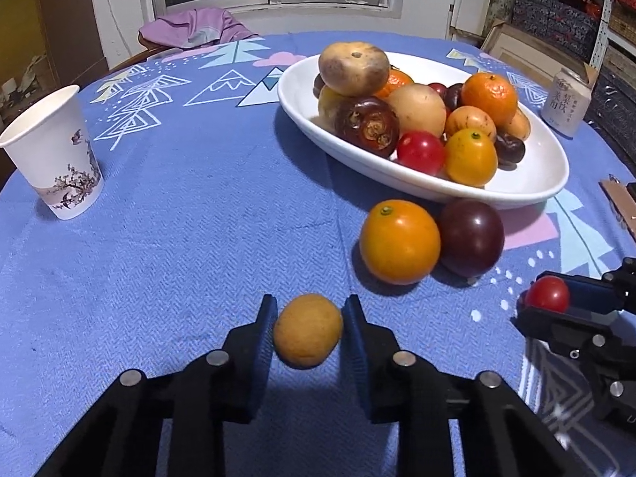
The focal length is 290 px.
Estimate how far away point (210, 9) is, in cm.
72.8
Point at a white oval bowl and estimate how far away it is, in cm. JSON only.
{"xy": [535, 178], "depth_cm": 17.7}
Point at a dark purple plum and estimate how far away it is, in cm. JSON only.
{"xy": [472, 236], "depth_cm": 11.6}
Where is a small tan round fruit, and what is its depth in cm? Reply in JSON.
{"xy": [307, 329], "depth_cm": 10.1}
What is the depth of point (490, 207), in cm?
12.2
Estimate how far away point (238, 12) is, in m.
0.953
